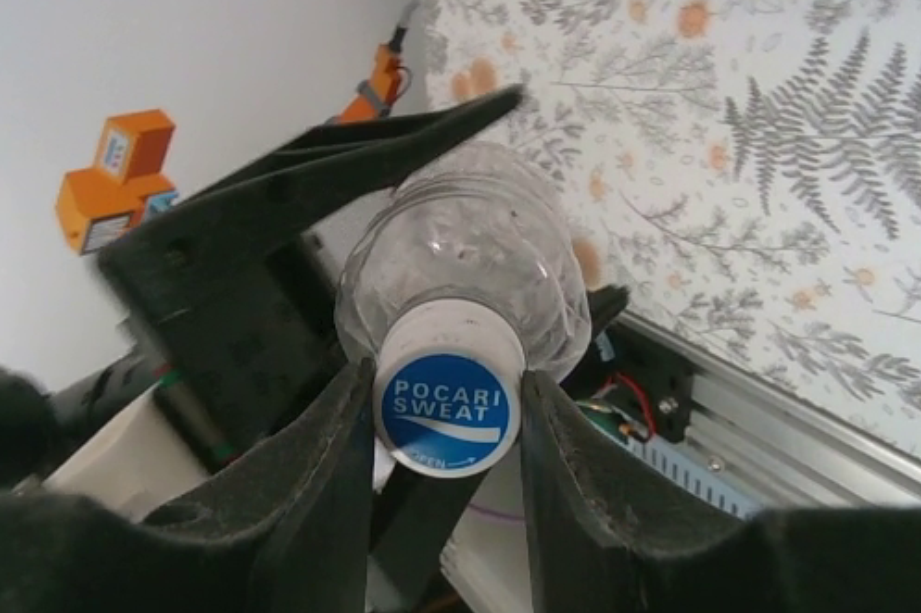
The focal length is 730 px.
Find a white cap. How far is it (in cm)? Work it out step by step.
Pixel: (453, 356)
Edges: (442, 477), (454, 299)
Apparent span = sqrt((454 - 442)**2 + (477 - 299)**2) = 178 px
Actual span ~ 3.5 cm
Depth = focal length * actual span / apparent span = 730 * 3.5 / 178 = 14.4 cm
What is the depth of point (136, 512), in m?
0.165
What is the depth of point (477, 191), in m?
0.177
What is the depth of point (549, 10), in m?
0.528
